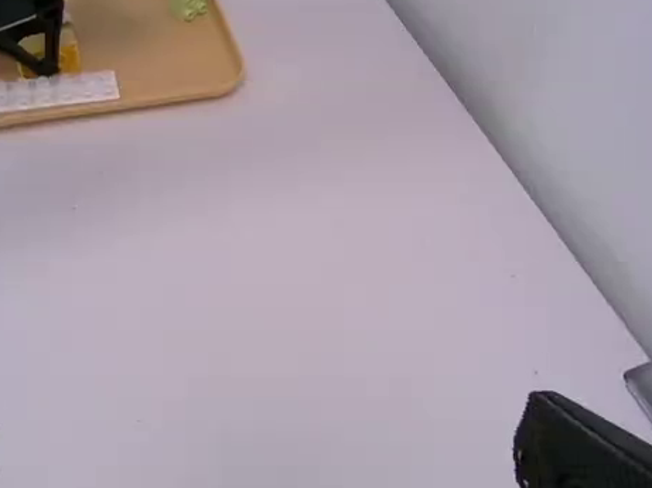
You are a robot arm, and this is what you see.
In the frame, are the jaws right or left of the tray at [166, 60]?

Right

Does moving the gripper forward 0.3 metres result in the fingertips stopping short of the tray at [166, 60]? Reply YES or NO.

YES

